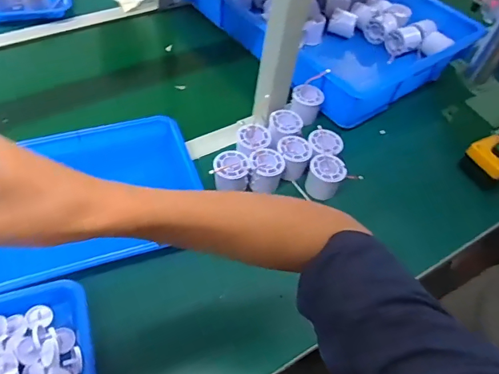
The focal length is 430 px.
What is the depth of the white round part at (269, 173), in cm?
70.5
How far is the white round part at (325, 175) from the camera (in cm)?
71.3
